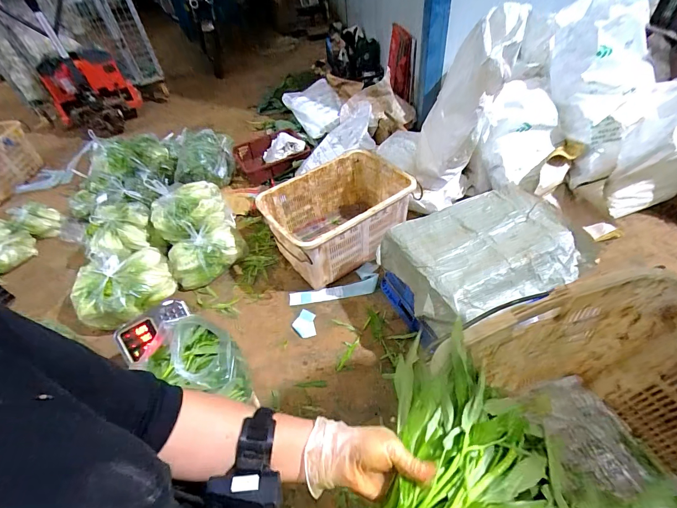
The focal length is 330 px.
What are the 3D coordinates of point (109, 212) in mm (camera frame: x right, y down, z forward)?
(-1223, -220, 1766)

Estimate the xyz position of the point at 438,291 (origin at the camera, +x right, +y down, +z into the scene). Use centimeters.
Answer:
(35.3, 13.3, 116.3)

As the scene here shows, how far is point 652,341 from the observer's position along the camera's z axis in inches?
23.54

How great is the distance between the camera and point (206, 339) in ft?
3.488

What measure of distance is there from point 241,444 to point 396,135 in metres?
2.053

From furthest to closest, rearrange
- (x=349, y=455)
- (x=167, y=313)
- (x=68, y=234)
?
(x=68, y=234), (x=167, y=313), (x=349, y=455)

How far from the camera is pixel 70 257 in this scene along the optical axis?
6.547 ft

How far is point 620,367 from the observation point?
0.675 metres

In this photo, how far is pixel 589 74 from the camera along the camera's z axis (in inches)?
68.25

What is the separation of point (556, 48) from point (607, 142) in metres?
0.599

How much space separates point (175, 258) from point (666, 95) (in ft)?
8.403

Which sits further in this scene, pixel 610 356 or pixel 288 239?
pixel 288 239

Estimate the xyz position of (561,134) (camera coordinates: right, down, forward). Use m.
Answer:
(1.219, -0.653, 1.808)

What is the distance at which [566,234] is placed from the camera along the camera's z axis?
4.163 feet

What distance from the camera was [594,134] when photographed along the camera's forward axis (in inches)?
67.66

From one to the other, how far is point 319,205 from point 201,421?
1.615m

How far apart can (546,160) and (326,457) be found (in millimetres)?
1998

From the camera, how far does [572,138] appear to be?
5.820 ft

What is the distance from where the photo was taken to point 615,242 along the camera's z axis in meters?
1.677

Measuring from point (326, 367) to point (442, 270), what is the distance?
629 mm

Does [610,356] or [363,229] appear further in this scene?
[363,229]

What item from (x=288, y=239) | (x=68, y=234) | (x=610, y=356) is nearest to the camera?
(x=610, y=356)

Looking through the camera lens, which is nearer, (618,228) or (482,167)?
(618,228)
